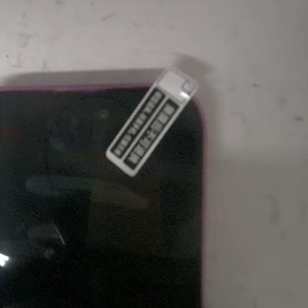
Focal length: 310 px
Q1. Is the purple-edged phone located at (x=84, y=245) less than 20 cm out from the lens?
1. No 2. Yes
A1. 2. Yes

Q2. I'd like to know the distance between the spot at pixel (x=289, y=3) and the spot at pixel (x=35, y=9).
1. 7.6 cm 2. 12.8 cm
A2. 1. 7.6 cm

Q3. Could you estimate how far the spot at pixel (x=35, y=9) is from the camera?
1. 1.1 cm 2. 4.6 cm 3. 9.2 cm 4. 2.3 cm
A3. 3. 9.2 cm

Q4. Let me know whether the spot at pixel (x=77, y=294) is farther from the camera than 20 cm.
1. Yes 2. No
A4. 2. No

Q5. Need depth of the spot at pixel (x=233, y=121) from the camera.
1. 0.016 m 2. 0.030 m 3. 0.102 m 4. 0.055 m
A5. 3. 0.102 m

